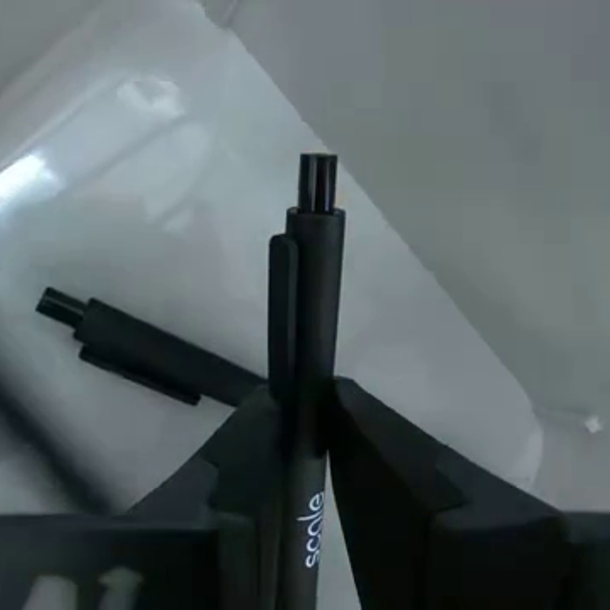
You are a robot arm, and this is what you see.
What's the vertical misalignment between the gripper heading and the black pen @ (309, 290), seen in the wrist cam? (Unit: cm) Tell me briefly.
2.7 cm up relative to the gripper axis.
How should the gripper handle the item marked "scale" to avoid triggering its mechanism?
It should hold the item by its barrel and avoid pressing the button at its end.
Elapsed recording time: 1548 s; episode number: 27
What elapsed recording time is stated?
1548 s
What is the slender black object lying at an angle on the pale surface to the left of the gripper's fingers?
A black retractable pen.
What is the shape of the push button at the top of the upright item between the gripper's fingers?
The push button is cylindrical.
